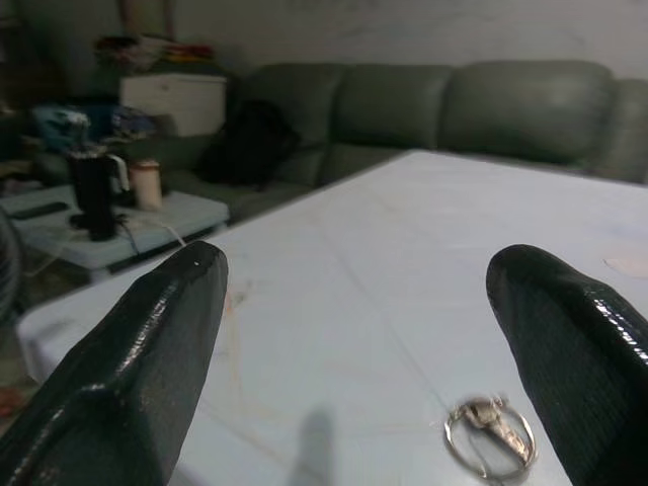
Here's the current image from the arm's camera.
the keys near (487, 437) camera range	210 mm
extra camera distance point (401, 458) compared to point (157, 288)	128 mm
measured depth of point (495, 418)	221 mm
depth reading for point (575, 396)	69 mm
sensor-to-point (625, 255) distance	416 mm
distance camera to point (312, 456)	202 mm
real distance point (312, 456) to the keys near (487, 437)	89 mm
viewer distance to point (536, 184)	757 mm
